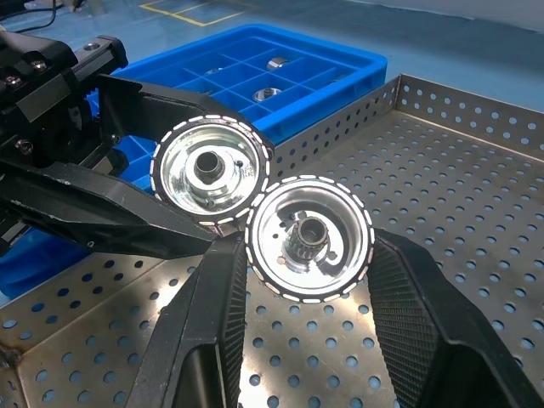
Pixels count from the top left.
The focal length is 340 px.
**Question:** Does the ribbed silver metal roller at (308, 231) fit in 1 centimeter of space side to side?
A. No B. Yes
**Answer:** A

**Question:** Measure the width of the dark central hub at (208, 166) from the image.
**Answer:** 1 centimeter

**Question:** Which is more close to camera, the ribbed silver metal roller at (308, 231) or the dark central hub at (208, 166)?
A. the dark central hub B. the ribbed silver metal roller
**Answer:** B

